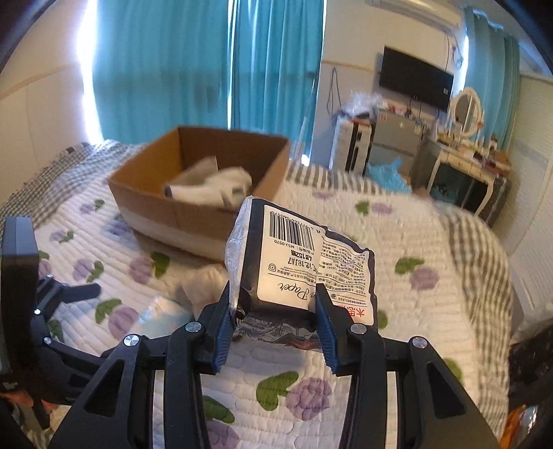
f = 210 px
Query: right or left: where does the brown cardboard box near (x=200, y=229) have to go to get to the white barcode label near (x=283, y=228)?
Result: right
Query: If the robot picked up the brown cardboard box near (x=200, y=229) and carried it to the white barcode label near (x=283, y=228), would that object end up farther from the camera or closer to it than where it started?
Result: closer
